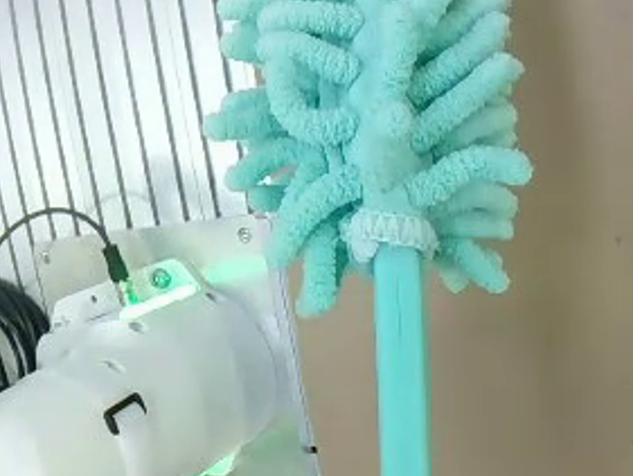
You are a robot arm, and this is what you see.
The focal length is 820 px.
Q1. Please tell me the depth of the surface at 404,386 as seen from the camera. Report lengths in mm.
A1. 144

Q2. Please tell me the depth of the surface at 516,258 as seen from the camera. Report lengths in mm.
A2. 387

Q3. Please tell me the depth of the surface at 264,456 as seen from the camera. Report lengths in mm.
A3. 576

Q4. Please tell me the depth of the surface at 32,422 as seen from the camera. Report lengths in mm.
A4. 404

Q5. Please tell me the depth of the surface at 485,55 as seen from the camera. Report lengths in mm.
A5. 163

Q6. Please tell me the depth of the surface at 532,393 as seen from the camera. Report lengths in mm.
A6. 397

